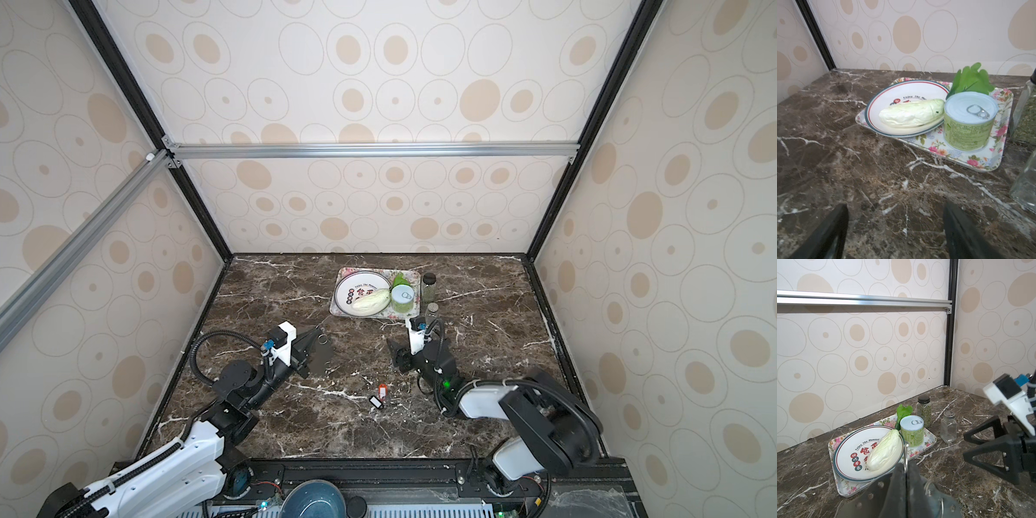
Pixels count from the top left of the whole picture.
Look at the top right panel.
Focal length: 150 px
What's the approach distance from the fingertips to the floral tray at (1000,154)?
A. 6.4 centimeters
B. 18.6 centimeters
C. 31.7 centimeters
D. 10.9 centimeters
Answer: D
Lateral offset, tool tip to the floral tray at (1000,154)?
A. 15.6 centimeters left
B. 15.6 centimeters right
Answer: B
